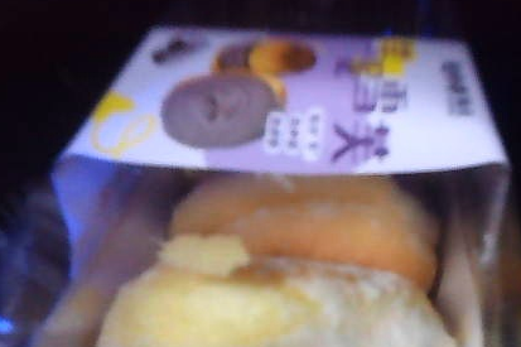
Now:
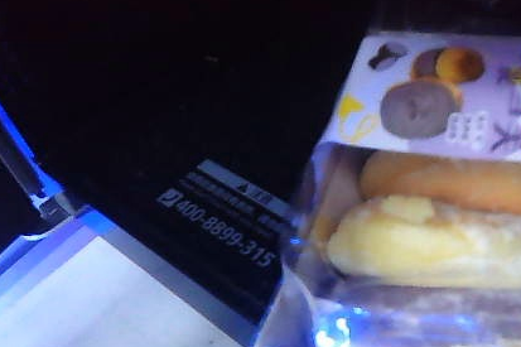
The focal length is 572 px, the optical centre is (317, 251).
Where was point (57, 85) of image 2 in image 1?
out of view
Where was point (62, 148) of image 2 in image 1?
out of view
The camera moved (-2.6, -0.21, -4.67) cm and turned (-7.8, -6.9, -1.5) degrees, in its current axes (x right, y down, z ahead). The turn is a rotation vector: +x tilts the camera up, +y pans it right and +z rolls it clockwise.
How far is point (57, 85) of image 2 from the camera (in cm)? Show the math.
Same point in image 1: out of view, so can't triangulate
Depth ≈ 23.7 cm
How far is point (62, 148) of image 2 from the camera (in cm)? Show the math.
Same point in image 1: out of view, so can't triangulate
Depth ≈ 24.9 cm
